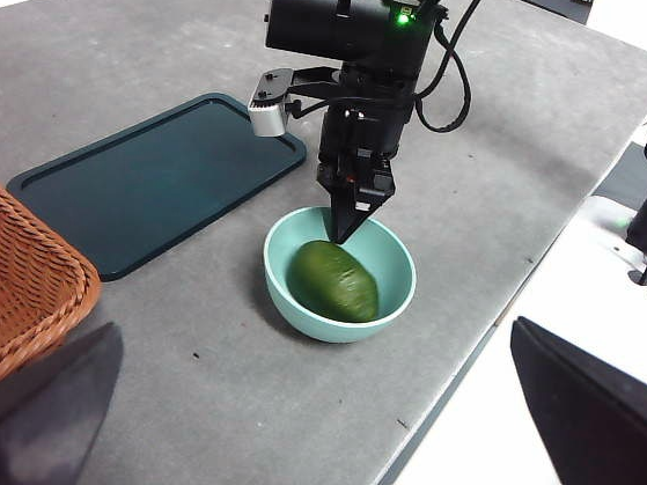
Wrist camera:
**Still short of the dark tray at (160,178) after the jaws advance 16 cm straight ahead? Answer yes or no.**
Yes

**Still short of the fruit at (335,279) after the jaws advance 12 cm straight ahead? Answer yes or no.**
Yes

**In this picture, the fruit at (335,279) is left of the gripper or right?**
Right, as far as I can tell.

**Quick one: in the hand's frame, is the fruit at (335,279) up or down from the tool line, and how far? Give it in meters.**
The gripper's vertical error to the fruit at (335,279), expressed in its own frame, is 0.124 m down.

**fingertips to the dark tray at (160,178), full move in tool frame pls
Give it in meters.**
It's 0.161 m left, 0.087 m down and 0.401 m forward.

